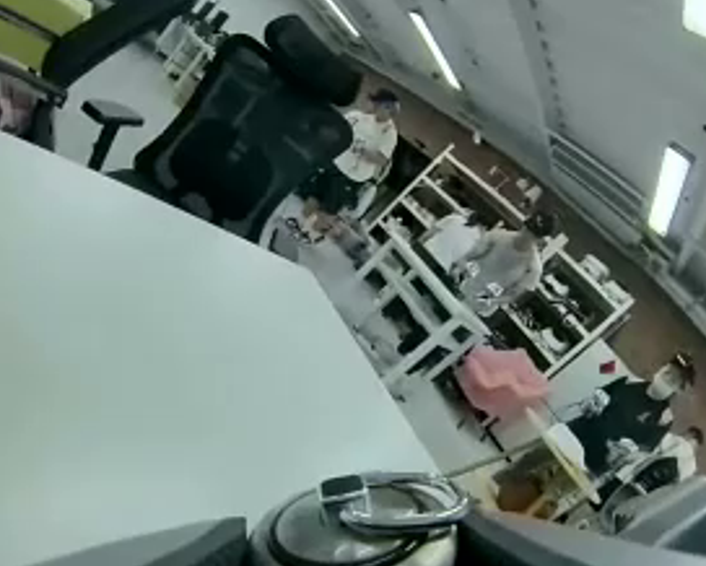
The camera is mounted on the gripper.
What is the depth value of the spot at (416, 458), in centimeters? About 38.5 centimeters.
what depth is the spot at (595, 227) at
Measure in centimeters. About 421.4 centimeters.
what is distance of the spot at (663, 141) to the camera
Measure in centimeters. About 269.9 centimeters.
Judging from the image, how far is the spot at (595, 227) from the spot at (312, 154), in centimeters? About 418.9 centimeters.
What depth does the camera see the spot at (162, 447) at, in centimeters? About 18.4 centimeters.
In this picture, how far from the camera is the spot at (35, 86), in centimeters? About 64.9 centimeters.
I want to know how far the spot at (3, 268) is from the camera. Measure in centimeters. About 18.3 centimeters.
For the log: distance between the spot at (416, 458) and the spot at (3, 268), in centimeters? About 38.9 centimeters.
